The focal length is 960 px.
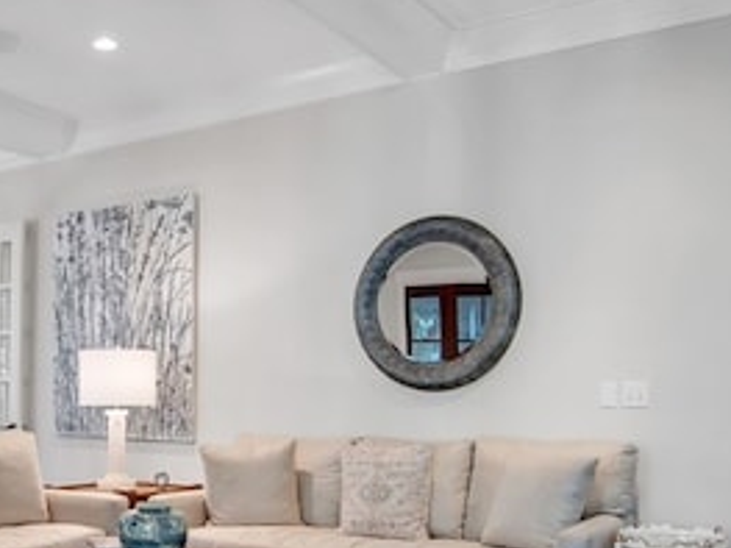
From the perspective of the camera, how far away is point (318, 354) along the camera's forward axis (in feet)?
16.7

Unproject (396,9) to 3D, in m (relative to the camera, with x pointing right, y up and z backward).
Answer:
(0.11, 1.12, -4.36)

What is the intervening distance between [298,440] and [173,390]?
1069mm

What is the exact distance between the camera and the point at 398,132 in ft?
16.4

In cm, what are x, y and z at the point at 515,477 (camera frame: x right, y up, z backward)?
(59, -83, -399)

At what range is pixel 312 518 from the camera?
4580mm

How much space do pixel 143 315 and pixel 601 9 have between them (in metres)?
2.89

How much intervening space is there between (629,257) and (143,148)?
292 cm

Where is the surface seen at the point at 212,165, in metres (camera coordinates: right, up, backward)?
(-0.89, 0.62, -5.56)

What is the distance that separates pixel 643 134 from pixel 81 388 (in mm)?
2999

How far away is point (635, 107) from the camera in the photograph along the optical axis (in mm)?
4510

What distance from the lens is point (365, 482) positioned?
4.31 metres

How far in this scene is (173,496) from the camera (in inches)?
178

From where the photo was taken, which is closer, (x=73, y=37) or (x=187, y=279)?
(x=73, y=37)

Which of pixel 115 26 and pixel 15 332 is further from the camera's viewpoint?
pixel 15 332

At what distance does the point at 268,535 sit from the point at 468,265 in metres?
1.59

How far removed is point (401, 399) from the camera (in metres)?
4.84

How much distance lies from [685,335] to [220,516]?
218 centimetres

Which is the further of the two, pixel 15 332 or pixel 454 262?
pixel 15 332

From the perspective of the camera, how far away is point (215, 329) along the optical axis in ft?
17.8

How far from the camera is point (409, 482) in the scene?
4269mm
